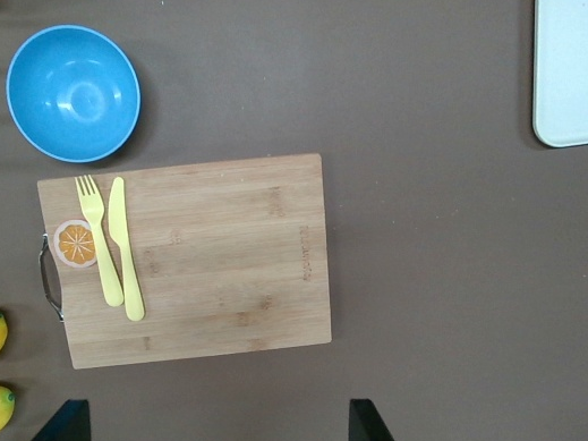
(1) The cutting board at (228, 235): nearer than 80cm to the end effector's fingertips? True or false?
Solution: true
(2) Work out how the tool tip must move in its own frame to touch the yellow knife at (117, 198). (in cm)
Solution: left by 14.2cm, up by 8.3cm, forward by 35.0cm
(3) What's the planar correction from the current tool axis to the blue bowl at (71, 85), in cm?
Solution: left by 18.4cm, up by 20.7cm
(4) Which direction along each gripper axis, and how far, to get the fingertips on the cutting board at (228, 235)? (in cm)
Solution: left by 1.4cm, up by 4.0cm, forward by 36.4cm
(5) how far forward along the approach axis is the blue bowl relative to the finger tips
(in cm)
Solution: 33.4cm
